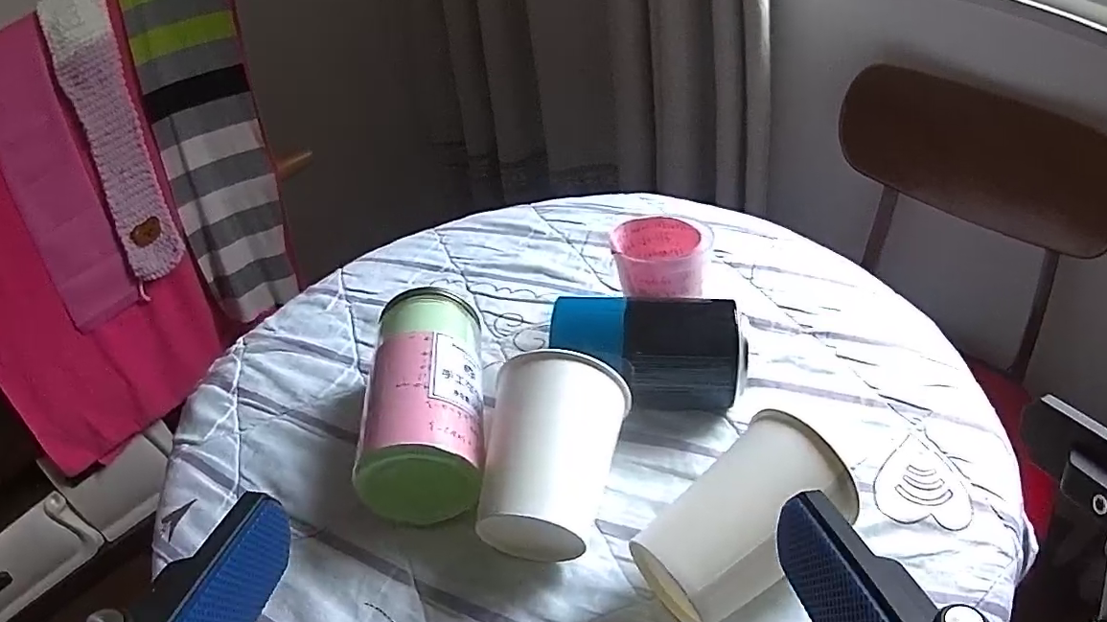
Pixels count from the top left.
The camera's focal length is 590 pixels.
[request] How long is the white paper cup seen at (561, 403)? No need to be exact.
[reply] about 10 cm
[request] please estimate depth for the pink cup seen at (662, 255)
No need to be exact.
[reply] about 38 cm
[request] Does the white paper cup seen at (561, 403) fit in 10 cm of space side to side?
[reply] yes
[request] Please report the distance between the lens and the white paper cup seen at (561, 403). No need to be exact.
[reply] about 28 cm
